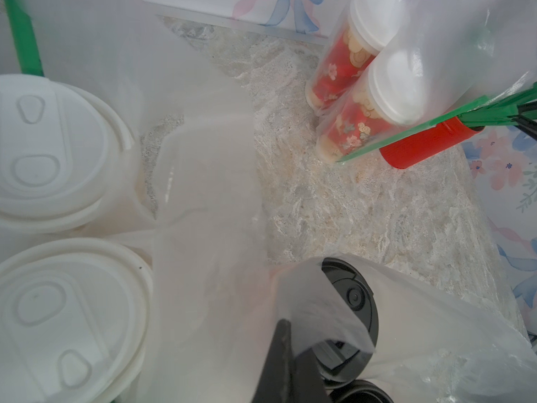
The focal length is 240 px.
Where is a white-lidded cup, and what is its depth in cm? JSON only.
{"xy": [44, 141], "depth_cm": 13.6}
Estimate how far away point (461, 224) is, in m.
0.534
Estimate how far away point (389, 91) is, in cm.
27.5
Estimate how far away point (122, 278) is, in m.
0.138
